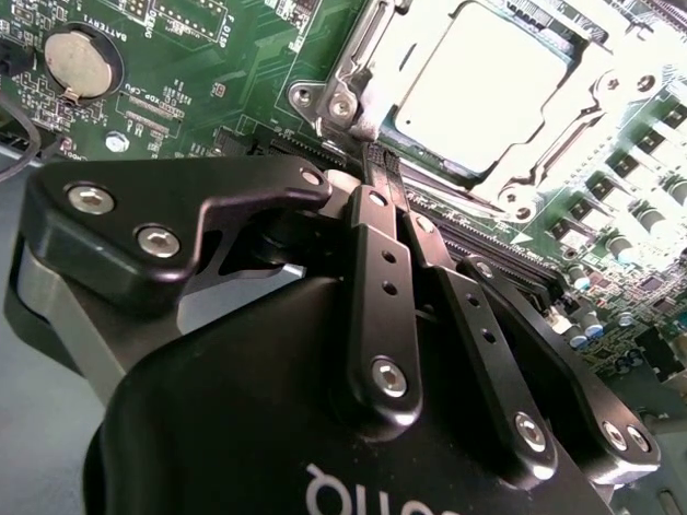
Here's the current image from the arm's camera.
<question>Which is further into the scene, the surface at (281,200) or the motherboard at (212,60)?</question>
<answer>The motherboard at (212,60)</answer>
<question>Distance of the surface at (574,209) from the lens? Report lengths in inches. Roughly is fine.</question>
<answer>7 in</answer>
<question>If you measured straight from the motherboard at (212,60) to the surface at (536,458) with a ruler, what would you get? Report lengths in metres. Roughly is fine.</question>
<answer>0.14 m</answer>
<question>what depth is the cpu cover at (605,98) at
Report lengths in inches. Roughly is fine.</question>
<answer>5 in</answer>
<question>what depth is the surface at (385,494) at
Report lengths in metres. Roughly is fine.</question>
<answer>0.06 m</answer>
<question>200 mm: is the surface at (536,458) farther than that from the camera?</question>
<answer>No</answer>
